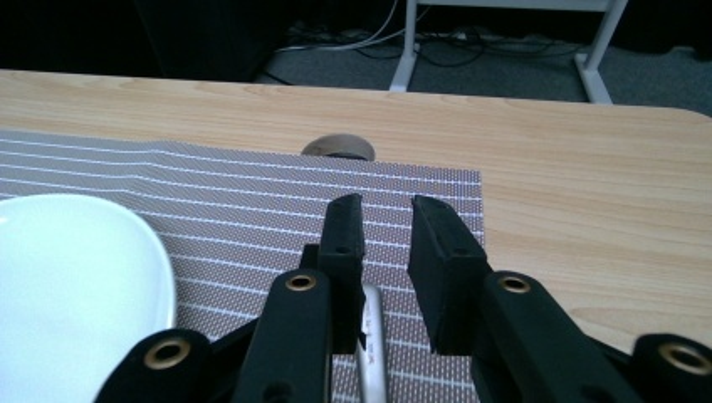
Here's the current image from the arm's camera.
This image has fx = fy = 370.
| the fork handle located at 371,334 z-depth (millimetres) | 158 |
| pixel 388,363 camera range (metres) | 0.151 |
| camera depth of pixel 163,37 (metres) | 1.260 |
